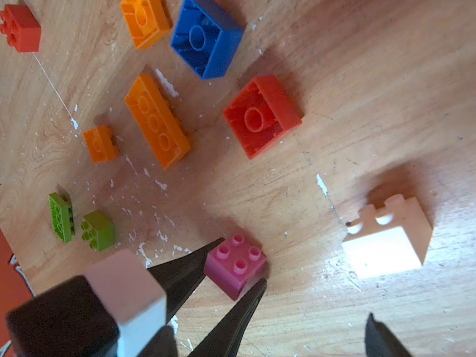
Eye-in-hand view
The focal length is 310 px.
> Can I get the width of the blue brick at (207, 35), in inches?
Something like 1.5 inches.
> Find the distance between the blue brick at (207, 35) and the camera. Answer in inches.
It's about 6.8 inches away.
> What's the as-the-crow-flies distance from the upturned red brick at (263, 115) to the blue brick at (207, 35), in inches?
Estimated: 2.1 inches.
> distance camera the upturned red brick at (263, 115)
Answer in inches.
Around 6.5 inches.
